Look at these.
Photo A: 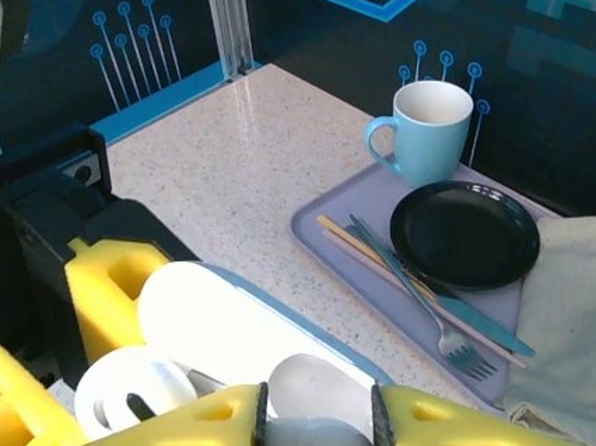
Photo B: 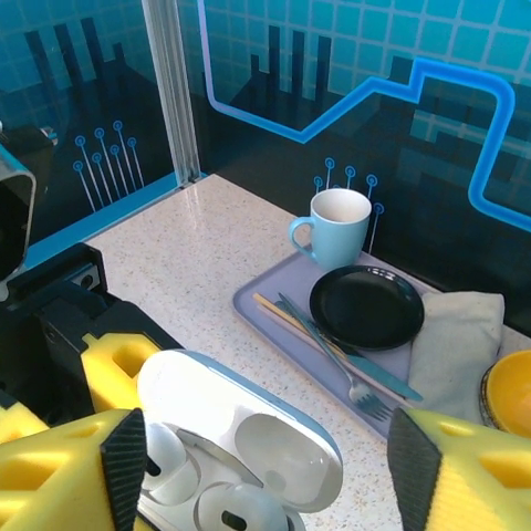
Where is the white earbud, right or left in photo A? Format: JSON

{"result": "left"}

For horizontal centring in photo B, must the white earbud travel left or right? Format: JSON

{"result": "right"}

